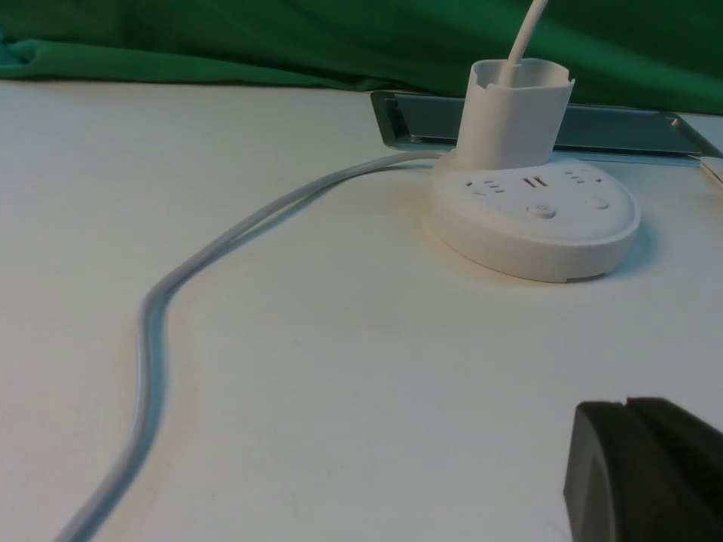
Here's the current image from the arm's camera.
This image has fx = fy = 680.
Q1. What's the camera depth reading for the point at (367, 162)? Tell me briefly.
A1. Estimated at 50.1 centimeters.

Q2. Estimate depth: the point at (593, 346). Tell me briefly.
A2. Its depth is about 35.8 centimeters.

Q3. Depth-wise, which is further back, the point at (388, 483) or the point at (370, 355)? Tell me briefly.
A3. Looks like the point at (370, 355).

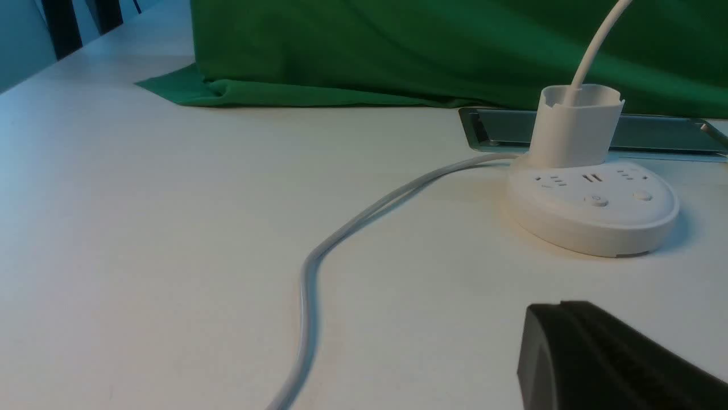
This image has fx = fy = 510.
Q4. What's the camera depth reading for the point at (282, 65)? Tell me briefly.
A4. Estimated at 64.4 centimeters.

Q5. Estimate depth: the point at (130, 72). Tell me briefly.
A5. Its depth is about 69.3 centimeters.

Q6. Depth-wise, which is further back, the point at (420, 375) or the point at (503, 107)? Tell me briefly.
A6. Looks like the point at (503, 107).

